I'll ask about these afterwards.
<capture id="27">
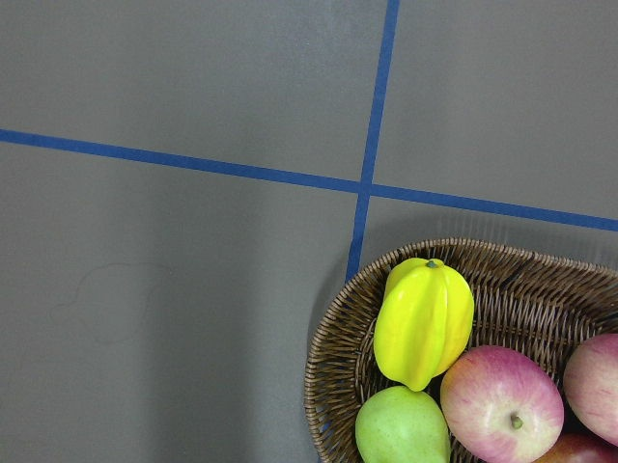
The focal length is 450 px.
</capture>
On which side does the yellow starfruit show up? Right
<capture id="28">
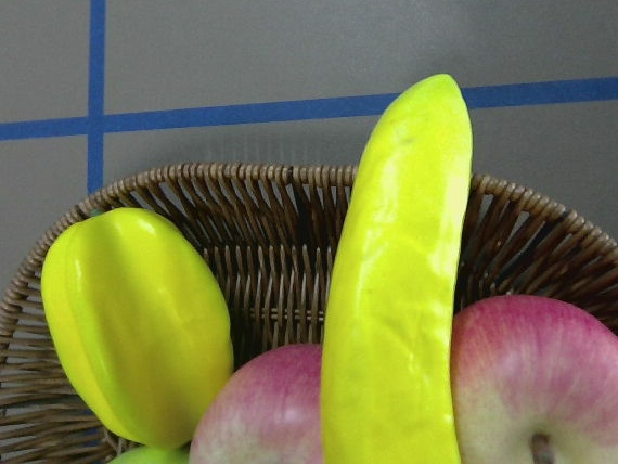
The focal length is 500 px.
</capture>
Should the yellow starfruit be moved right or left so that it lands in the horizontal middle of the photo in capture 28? Right
